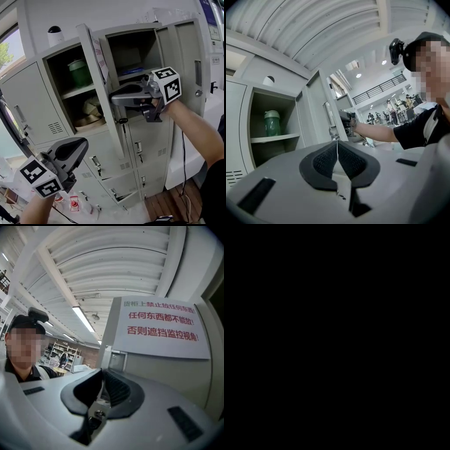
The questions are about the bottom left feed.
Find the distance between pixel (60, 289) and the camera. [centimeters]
About 96.3cm
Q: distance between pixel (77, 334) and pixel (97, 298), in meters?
About 3.247m
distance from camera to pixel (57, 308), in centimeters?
About 179.5cm
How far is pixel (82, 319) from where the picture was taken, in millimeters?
About 1622mm
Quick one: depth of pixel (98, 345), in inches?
About 183.9in
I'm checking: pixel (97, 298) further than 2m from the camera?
No
